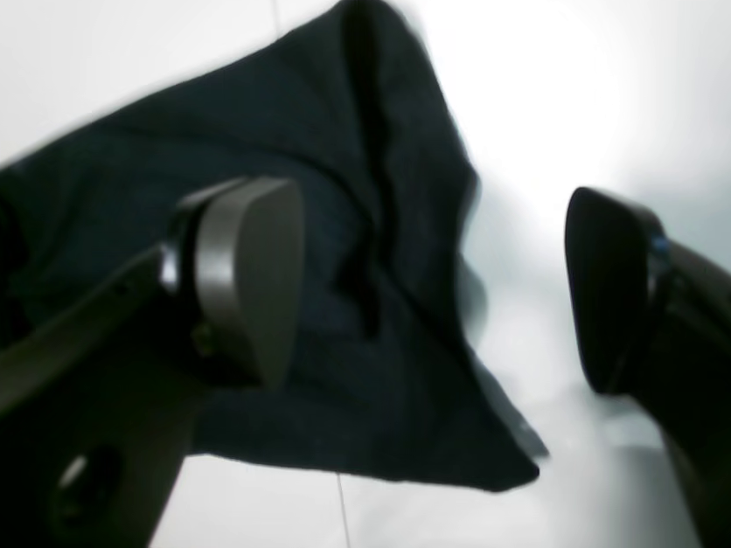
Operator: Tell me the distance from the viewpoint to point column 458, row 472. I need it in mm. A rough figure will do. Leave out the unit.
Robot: 211
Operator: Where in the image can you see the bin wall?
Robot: Not in frame.
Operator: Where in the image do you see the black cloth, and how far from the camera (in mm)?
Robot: column 358, row 206, 215 mm
